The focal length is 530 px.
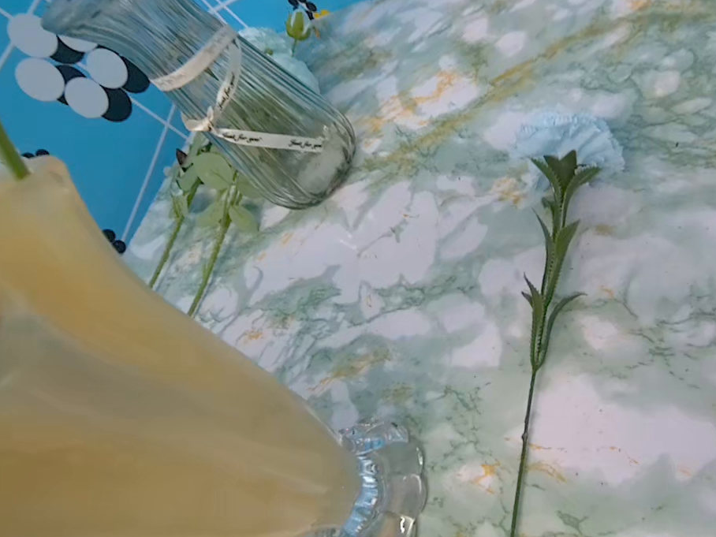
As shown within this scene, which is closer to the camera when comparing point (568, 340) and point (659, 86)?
point (568, 340)

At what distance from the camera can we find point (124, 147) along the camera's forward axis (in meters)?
0.83

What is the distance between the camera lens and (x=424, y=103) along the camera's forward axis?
48.6cm

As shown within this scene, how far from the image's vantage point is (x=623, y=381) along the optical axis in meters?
0.26

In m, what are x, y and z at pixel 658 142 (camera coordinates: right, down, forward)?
(0.193, -0.077, 0.308)

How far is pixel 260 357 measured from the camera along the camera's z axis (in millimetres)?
456

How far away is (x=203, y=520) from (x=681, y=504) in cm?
20.1

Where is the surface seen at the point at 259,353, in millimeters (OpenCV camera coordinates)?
(-73, 64, 460)

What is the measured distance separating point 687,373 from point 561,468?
79 millimetres

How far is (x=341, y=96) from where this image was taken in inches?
22.90

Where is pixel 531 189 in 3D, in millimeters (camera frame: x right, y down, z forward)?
(124, -53, 357)

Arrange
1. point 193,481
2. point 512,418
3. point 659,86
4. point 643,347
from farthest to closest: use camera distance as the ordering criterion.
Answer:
point 659,86
point 512,418
point 643,347
point 193,481

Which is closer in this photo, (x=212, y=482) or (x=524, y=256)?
(x=212, y=482)

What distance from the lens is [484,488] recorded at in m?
0.28

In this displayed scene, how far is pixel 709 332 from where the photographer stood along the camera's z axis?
0.777ft

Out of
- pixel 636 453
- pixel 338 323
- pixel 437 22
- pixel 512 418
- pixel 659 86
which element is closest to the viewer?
pixel 636 453

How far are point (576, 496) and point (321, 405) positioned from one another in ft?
0.64

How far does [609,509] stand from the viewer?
23.3 centimetres

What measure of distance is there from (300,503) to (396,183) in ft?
0.88

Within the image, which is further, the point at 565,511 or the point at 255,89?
the point at 255,89

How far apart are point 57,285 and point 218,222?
39.3cm

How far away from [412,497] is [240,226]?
1.115 feet

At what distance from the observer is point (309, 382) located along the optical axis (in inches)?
16.04
